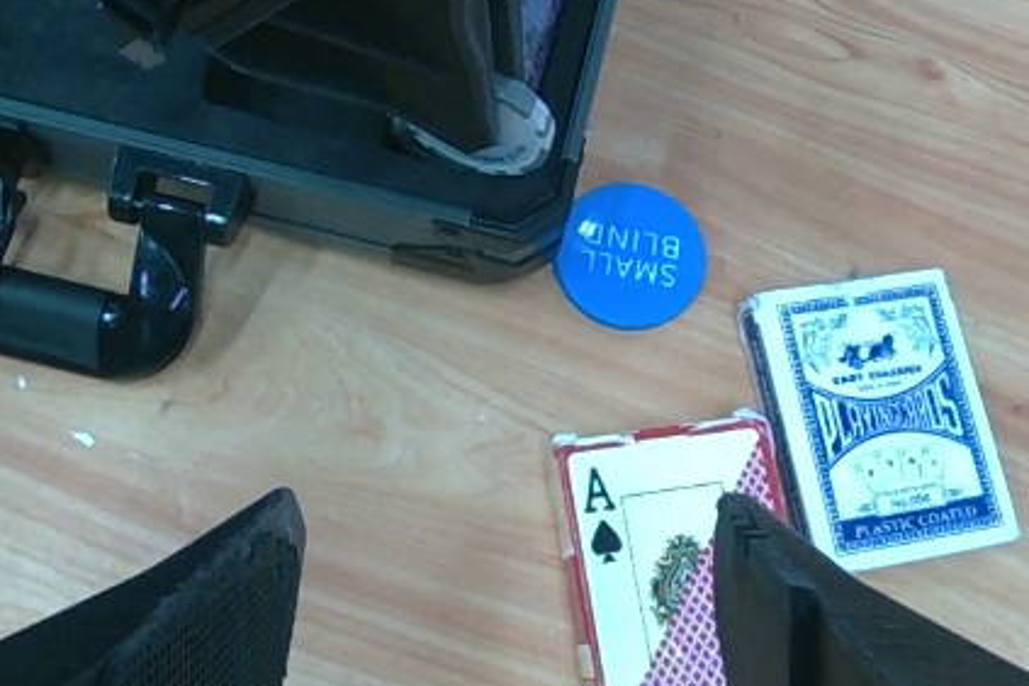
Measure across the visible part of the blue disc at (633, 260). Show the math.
Physical size ≈ 5.0 cm
Edge pixels: (613, 328), (654, 190)
Apparent size = sqrt((654 - 613)^2 + (328 - 190)^2) = 144 px
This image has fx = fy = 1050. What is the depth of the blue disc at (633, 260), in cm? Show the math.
Depth = focal length * physical size / apparent size = 1050 * 5.0 / 144 = 36.5 cm
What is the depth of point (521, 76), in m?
0.269
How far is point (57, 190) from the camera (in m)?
0.332
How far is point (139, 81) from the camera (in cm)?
29.0
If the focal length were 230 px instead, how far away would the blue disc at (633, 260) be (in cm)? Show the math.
Depth = focal length * physical size / apparent size = 230 * 5.0 / 144 = 8.0 cm
